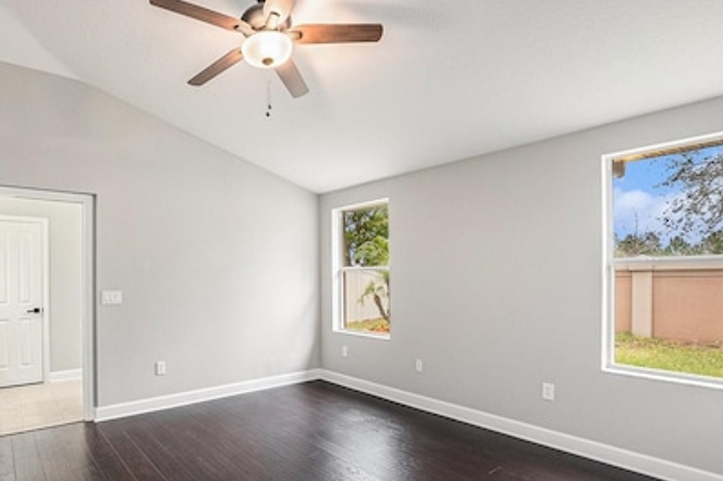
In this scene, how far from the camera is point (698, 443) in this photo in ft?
9.91

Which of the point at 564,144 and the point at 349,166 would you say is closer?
the point at 564,144

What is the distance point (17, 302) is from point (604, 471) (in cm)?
595

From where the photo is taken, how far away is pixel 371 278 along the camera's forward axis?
5135 mm

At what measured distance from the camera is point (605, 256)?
3.50 meters

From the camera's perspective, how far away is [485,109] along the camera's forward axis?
345 cm

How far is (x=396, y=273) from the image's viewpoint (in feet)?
15.6

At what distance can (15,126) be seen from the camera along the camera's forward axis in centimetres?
324

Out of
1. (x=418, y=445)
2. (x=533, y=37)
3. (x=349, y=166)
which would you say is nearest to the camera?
(x=533, y=37)

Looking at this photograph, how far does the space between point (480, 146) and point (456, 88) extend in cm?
86

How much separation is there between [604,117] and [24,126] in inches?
172

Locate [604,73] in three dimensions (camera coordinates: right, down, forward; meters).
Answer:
(1.33, -0.94, 2.98)

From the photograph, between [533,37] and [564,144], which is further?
[564,144]

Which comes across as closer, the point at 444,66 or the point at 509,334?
the point at 444,66

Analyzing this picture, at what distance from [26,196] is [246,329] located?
2.49m

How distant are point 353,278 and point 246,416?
214 cm

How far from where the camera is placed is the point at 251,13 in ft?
7.64

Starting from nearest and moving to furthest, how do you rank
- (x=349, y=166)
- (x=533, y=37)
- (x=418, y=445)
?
(x=533, y=37), (x=418, y=445), (x=349, y=166)

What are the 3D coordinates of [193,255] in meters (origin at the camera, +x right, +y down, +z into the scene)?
(-1.76, 0.16, 4.30)

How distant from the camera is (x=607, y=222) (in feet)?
11.6

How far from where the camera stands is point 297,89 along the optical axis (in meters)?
2.70

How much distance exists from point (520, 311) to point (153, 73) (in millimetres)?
3504

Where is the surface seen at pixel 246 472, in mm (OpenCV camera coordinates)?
(-776, 1554, 2708)
